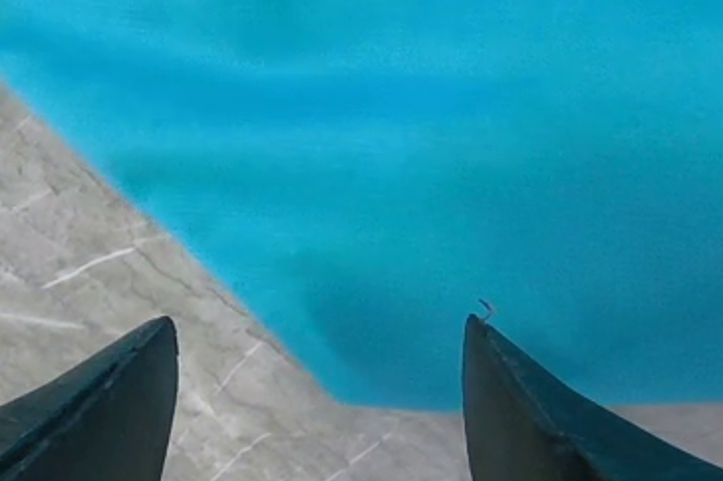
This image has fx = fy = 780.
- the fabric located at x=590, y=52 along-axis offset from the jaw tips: 6 cm
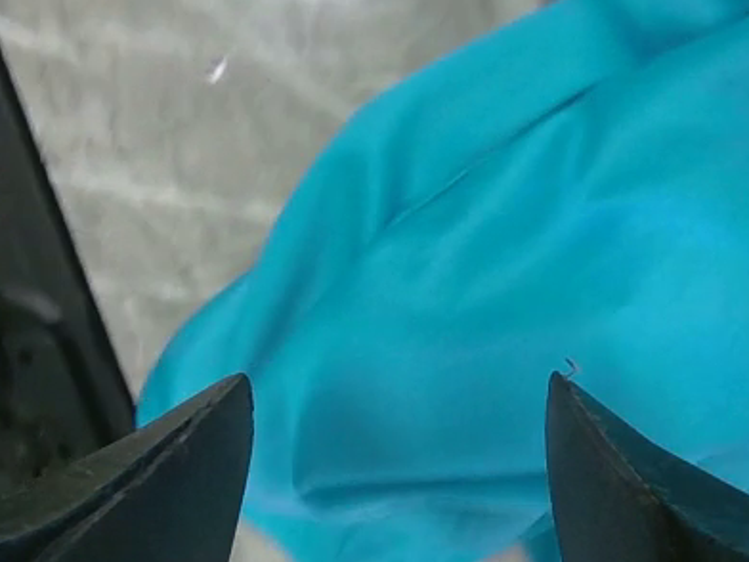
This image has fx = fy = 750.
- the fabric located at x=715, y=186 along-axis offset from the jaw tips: 6 cm
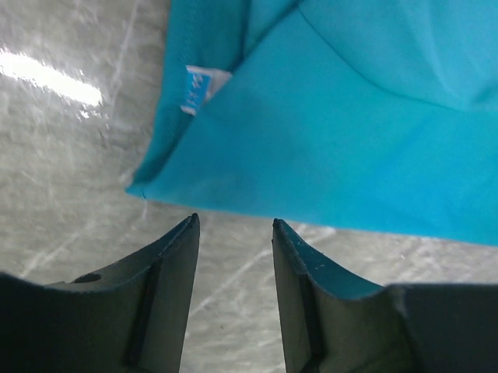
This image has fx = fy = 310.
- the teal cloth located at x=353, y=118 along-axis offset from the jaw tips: 8 cm
